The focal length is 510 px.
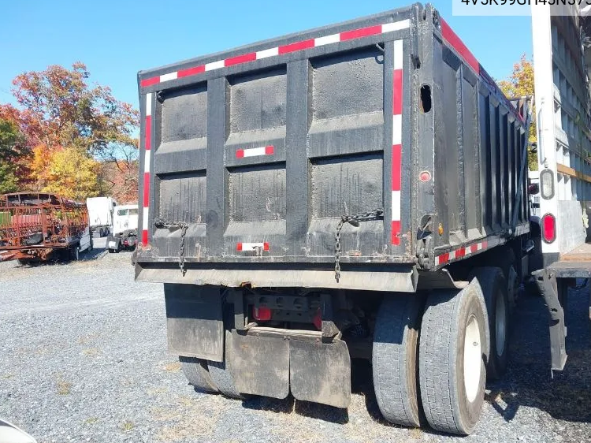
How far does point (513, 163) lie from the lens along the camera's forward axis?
6.77 meters

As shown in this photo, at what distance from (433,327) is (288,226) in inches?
51.4

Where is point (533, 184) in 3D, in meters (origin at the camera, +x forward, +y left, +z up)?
(10.03, -4.76, 0.75)

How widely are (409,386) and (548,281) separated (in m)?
1.24

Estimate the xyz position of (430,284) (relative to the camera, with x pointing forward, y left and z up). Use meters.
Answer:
(3.74, -1.00, -0.47)

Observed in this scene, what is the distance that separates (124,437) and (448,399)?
2.54 meters

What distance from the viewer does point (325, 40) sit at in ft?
11.9

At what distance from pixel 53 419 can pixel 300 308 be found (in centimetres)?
243

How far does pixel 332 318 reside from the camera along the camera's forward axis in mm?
3786

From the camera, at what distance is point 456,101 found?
416cm

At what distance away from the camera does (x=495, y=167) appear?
5.58m

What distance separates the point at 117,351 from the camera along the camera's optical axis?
661cm

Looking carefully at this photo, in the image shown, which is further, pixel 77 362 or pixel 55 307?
pixel 55 307

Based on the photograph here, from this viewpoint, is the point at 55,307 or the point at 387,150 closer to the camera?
the point at 387,150

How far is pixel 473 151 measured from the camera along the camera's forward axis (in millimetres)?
4693

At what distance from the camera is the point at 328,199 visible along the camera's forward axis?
3.65 meters

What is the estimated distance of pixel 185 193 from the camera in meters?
4.34

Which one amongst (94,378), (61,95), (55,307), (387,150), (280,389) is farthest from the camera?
(61,95)

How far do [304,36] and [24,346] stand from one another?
5898mm

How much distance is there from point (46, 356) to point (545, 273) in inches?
232

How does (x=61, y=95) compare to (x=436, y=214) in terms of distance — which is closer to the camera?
(x=436, y=214)

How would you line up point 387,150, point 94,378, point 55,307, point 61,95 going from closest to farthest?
1. point 387,150
2. point 94,378
3. point 55,307
4. point 61,95

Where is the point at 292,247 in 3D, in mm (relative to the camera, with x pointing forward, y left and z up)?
(3701, 20, -193)
